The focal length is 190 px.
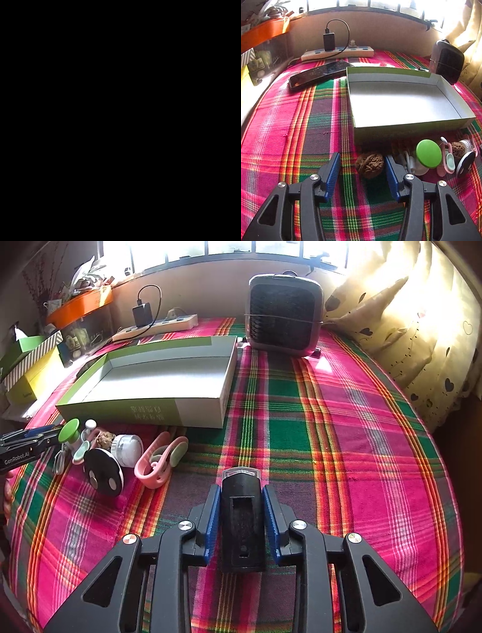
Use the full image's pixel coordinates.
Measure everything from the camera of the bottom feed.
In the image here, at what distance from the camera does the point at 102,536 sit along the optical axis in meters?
0.101

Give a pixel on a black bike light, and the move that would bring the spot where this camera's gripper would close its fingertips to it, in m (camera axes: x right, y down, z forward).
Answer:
(242, 524), offset (0.001, 0.008, -0.033)

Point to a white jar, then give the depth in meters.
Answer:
(127, 449), 0.125 meters

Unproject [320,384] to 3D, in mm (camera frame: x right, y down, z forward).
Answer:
(107, -78, 219)

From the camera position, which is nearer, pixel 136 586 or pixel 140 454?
pixel 136 586

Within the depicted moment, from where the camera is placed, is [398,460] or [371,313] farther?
[371,313]

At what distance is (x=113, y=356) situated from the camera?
0.251 meters

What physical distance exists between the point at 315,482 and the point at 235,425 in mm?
86

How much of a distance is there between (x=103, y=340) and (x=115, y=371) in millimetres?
412

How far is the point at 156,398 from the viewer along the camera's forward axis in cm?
14.1

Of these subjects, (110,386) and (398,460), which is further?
(110,386)

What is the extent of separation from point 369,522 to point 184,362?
0.291m

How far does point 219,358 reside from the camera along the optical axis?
249 mm

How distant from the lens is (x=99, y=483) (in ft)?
0.387

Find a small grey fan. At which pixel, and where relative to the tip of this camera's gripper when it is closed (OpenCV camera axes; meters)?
[285,316], offset (0.064, -0.216, 0.084)

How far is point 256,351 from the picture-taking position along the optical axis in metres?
0.271

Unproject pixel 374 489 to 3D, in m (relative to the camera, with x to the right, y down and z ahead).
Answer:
(0.116, 0.039, 0.125)

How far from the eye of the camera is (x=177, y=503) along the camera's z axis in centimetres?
12.4

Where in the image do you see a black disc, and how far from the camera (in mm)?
(104, 471), 115 mm

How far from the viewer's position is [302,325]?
0.213 meters

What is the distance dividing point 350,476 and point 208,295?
1.944ft

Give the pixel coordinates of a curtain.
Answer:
[407,332]
